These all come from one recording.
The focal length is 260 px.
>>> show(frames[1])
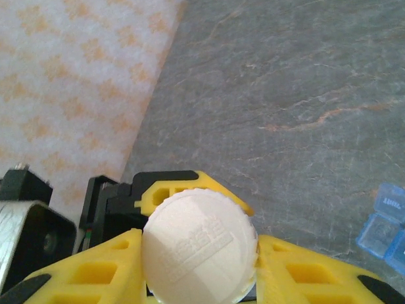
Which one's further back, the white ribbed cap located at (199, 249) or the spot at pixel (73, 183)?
It's the spot at pixel (73, 183).

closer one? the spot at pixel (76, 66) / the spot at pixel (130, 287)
The spot at pixel (130, 287) sits closer.

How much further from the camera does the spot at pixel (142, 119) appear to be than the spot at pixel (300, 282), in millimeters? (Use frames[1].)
Roughly 658 mm farther from the camera.

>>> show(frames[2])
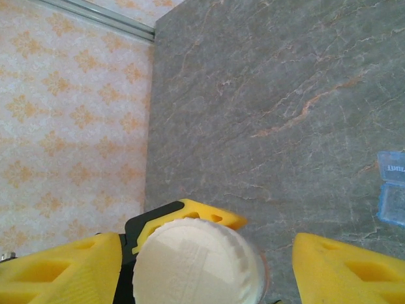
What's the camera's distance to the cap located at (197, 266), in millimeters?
Roughly 94 mm from the viewpoint.

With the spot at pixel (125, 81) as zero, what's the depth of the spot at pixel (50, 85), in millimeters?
About -115 mm.

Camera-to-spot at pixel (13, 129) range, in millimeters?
The camera is 548 mm from the spot at pixel (13, 129).

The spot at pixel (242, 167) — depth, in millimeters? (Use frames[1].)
I'd say 416 mm.

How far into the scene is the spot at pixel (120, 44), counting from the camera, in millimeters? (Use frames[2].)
It's roughly 695 mm from the lens.

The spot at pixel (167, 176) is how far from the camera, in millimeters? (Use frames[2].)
The camera is 604 mm from the spot at pixel (167, 176).

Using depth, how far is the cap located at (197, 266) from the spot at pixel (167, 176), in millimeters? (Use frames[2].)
Roughly 517 mm in a straight line.

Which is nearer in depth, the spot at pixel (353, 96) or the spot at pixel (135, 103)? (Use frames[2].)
The closer one is the spot at pixel (353, 96).

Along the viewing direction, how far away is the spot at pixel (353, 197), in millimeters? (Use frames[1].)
It's 295 mm away.

